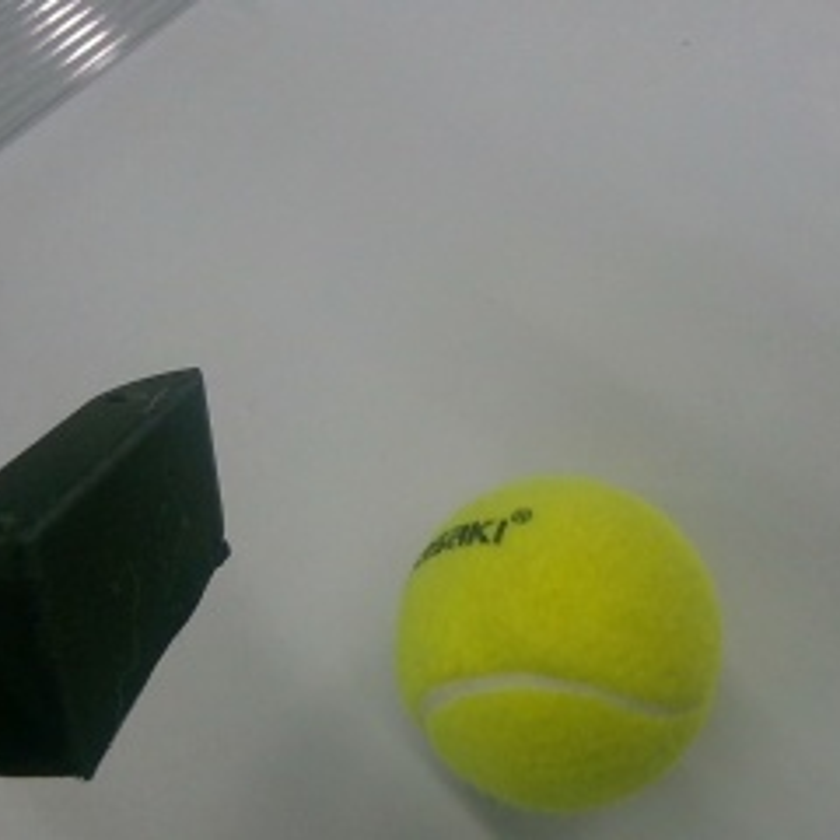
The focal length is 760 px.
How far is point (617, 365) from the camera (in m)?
0.22
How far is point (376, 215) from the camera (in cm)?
26.2
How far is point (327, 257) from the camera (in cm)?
25.7
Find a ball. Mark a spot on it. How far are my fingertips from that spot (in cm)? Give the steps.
Where the fingertips would meet: at (548, 463), depth: about 11.2 cm
Ball: at (558, 638), depth: about 12.9 cm
Ahead = object depth - fingertip depth = 12.9 - 11.2 = 1.7 cm
Right of the fingertips: about 0.3 cm
Down from the fingertips: about 3.1 cm
Total distance = sqrt(ahead^2 + right^2 + down^2) = sqrt(1.7^2 + 0.3^2 + 3.1^2) = 3.5 cm
